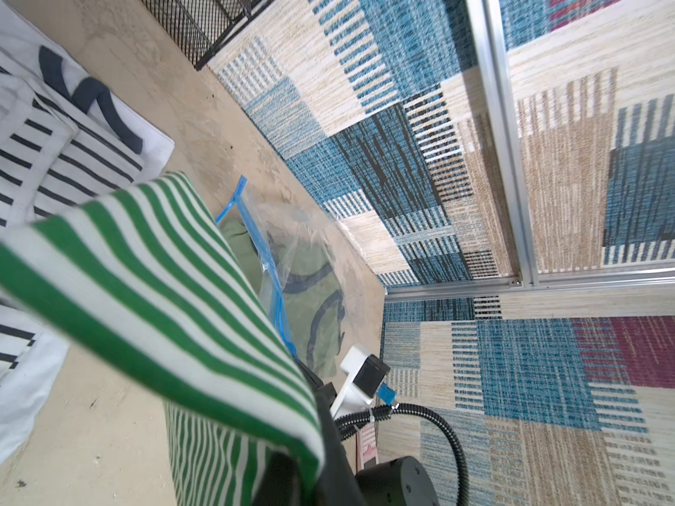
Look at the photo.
Question: Less than 40 inches from the camera: is that where the surface at (288, 281) is?
(a) No (b) Yes
Answer: b

Question: I'd like to know the distance between the surface at (621, 177) and the surface at (207, 141).
(a) 27 inches (b) 13 inches
Answer: a

Question: In this image, is the surface at (336, 278) over 52 inches away from the camera?
(a) No (b) Yes
Answer: a

Question: Camera distance of the surface at (309, 213)?
(a) 25 inches (b) 3 inches (c) 7 inches (d) 13 inches
Answer: a

Question: Let me know the depth of the surface at (621, 177).
(a) 13 inches (b) 20 inches (c) 8 inches (d) 32 inches
Answer: b

Question: Which is further into the scene, the surface at (207, 141) or the surface at (409, 372)?
(a) the surface at (409, 372) (b) the surface at (207, 141)
Answer: a

Question: the camera and the surface at (585, 289) more than 64 inches apart?
(a) Yes (b) No
Answer: b

